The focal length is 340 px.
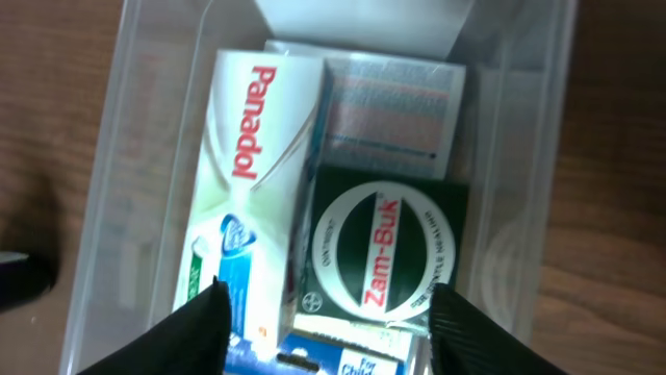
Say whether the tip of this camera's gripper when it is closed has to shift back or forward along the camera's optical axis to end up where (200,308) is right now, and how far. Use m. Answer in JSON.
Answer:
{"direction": "back", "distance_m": 0.020}

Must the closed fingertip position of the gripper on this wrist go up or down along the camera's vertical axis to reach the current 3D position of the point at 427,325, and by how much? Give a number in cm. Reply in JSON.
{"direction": "down", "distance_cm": 2.0}

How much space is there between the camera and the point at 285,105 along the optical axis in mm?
136

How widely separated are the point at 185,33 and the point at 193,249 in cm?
14.5

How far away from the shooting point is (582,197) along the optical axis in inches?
6.91

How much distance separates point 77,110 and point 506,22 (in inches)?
10.60

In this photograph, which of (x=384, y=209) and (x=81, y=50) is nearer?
(x=384, y=209)

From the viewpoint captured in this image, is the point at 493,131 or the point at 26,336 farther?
the point at 26,336

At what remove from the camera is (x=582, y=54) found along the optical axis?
178mm

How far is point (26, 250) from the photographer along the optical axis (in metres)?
0.223

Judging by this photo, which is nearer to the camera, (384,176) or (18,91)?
(384,176)

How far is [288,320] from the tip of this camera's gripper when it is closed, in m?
0.055

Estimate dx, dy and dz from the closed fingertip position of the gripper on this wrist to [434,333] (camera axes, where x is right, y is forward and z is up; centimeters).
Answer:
(2.8, -0.4, -0.5)

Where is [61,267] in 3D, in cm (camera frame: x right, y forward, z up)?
(-17.6, 21.9, -5.3)

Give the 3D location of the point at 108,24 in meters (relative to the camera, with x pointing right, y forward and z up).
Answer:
(-0.145, 0.220, 0.106)

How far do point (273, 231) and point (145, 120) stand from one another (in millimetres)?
137

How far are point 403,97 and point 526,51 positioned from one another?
0.085m

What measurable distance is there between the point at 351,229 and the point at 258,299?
0.153 ft

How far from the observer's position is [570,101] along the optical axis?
0.583ft

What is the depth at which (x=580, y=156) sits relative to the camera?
176 millimetres

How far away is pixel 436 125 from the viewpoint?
151 mm

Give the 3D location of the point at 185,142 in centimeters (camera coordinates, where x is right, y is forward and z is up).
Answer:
(-8.9, 20.9, 2.7)

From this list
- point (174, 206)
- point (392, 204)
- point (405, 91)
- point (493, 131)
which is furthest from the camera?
point (174, 206)

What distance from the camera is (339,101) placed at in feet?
0.510

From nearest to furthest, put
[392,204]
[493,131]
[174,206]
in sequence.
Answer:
[392,204]
[493,131]
[174,206]

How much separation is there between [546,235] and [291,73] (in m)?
0.154

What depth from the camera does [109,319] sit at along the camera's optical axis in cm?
21.3
